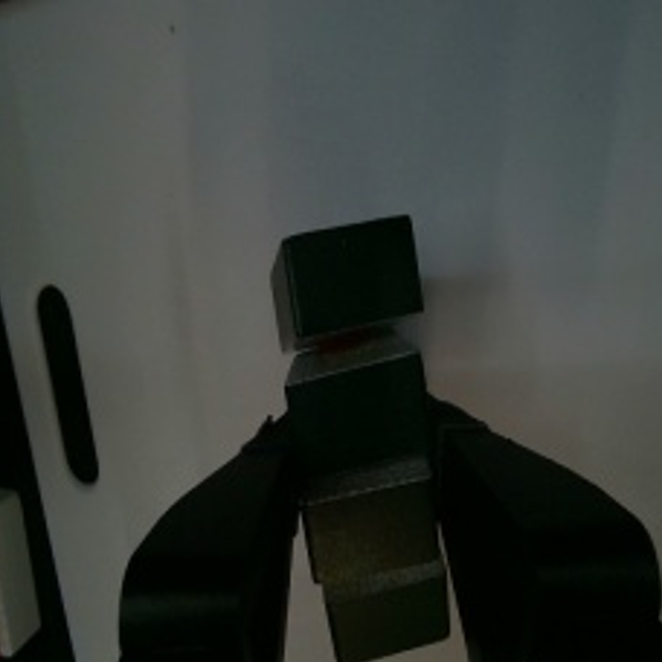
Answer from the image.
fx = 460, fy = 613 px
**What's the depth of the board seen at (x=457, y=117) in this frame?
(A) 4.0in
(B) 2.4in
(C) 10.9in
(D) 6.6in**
(D) 6.6in

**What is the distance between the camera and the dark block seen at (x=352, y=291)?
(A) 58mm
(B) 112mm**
(B) 112mm

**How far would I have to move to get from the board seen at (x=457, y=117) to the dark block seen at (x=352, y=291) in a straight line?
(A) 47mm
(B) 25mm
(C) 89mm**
(C) 89mm

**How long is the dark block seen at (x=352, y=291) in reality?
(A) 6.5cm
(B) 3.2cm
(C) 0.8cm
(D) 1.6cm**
(B) 3.2cm

